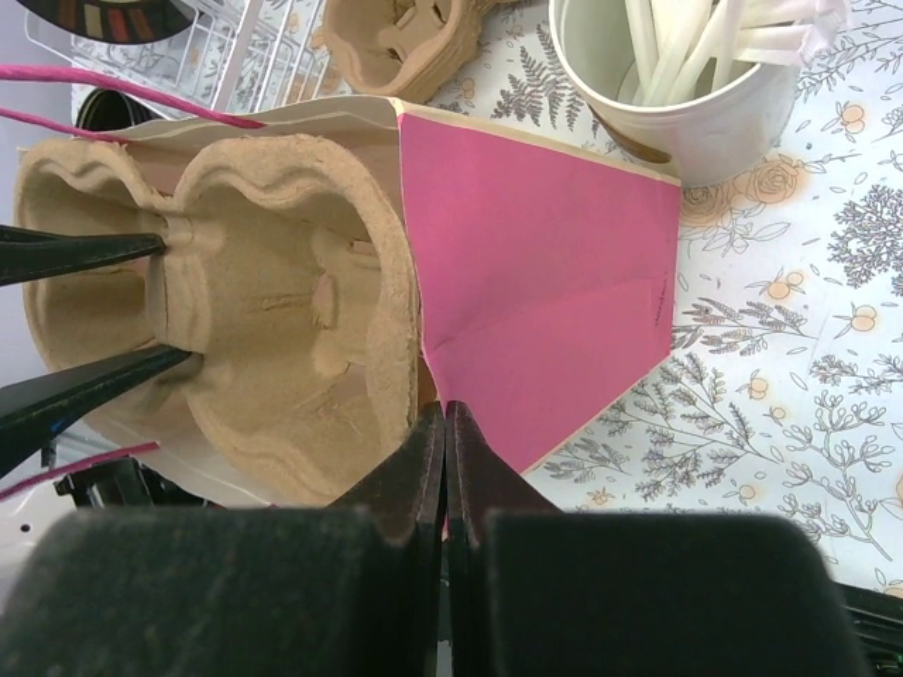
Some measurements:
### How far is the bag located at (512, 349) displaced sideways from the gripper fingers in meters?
right by 0.020 m

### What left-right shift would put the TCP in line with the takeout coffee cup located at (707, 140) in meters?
right by 0.122 m

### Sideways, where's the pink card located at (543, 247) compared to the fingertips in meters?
right by 0.030 m

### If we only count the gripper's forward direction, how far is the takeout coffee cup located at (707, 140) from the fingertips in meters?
0.162 m

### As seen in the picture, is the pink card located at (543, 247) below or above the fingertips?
above

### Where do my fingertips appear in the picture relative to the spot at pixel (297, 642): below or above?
above

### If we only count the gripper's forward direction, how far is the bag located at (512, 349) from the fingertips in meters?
0.027 m

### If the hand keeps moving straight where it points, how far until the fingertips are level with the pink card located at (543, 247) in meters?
0.057 m

